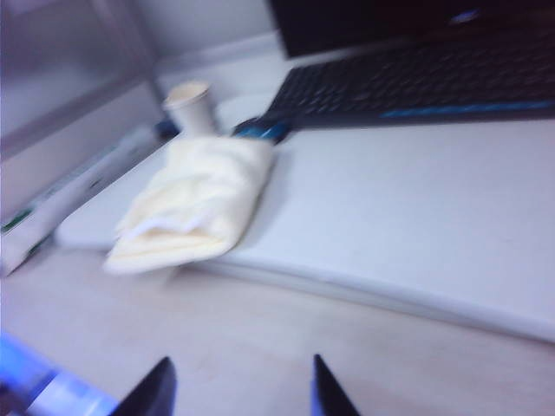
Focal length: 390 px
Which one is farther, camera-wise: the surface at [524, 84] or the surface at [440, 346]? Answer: From the camera's viewpoint, the farther of the surface at [524, 84] and the surface at [440, 346] is the surface at [524, 84].
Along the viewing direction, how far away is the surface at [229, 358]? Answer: Relative to the camera, the surface at [229, 358] sits at a depth of 36.0 cm.
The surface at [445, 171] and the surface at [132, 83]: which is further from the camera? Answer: Seen from the camera, of the surface at [445, 171] and the surface at [132, 83] the further one is the surface at [132, 83].
